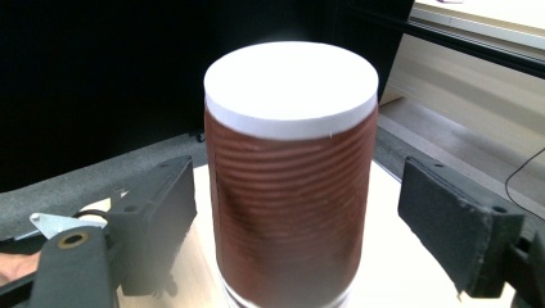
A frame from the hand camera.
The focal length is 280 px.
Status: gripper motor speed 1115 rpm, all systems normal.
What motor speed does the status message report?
The reported gripper motor speed is 1115 rpm.
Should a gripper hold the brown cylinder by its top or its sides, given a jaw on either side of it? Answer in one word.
Sides
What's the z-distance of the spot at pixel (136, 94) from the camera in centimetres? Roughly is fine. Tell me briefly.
Somewhere near 131 centimeters.
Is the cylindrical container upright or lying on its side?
Standing upright
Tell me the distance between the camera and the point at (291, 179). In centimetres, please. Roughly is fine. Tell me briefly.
Roughly 9 centimeters from the viewpoint.
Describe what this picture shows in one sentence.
A brown, ridged cylindrical container with a white top stands on a pale surface between the two dark jaws of a gripper.
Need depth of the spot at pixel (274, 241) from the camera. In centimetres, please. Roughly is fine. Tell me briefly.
Close to 10 centimeters.
